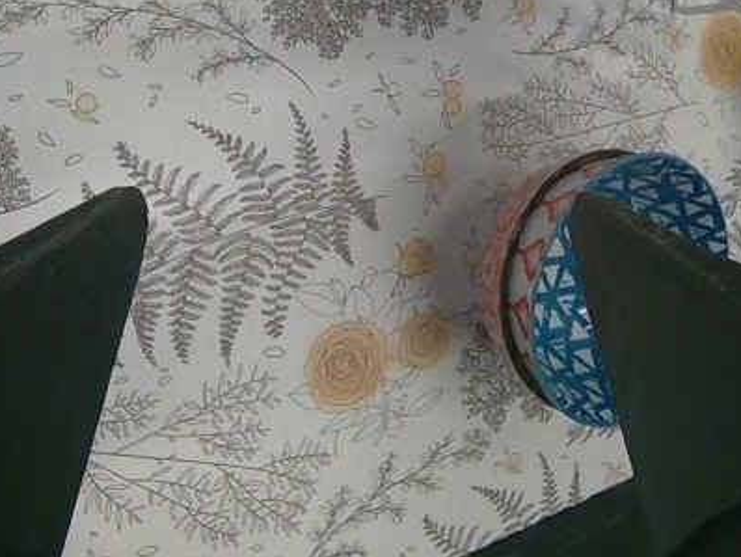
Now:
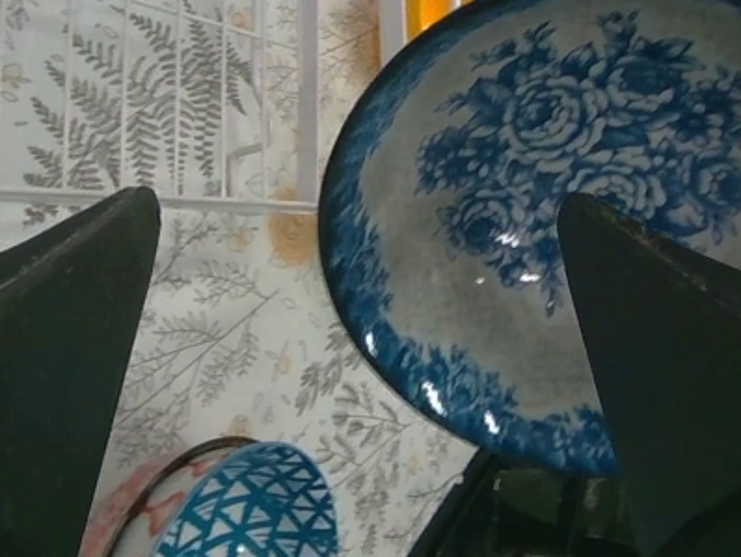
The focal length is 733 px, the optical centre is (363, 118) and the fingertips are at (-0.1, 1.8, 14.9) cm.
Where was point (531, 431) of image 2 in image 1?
out of view
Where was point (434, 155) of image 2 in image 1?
out of view
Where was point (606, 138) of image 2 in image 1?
out of view
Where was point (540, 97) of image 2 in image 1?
out of view
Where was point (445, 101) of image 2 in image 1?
out of view
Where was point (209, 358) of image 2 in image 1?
[624, 129]
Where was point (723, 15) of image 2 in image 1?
out of view
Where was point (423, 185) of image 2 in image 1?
out of view
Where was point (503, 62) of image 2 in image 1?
out of view
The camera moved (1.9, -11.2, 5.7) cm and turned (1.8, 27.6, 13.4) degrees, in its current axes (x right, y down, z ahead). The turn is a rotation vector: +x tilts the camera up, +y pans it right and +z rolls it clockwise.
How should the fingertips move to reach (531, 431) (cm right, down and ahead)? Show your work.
Match in image 1: out of view, so can't triangulate
Depth ≈ 16.5 cm
Right of the camera = (x - centre x) × depth / focal length = (531 - 363) × 16.5 / 733 = 3.8 cm
Down from the camera = (y - centre y) × depth / focal length = (431 - 118) × 16.5 / 733 = 7.0 cm
Offset = (right, down, depth) - fingertips = (3.8, 7.0, 16.5) - (-0.1, 1.8, 14.9) = (3.9, 5.2, 1.6) cm
Between the fingers? no
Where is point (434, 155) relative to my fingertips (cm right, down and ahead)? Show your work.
Match in image 1: out of view, so can't triangulate
Depth ≈ 17.9 cm
Right of the camera = (x - centre x) × depth / focal length = (434 - 363) × 17.9 / 733 = 1.7 cm
Down from the camera = (y - centre y) × depth / focal length = (155 - 118) × 17.9 / 733 = 0.9 cm
Offset = (right, down, depth) - fingertips = (1.7, 0.9, 17.9) - (-0.1, 1.8, 14.9) = (1.8, -0.9, 3.0) cm
Between the fingers? no
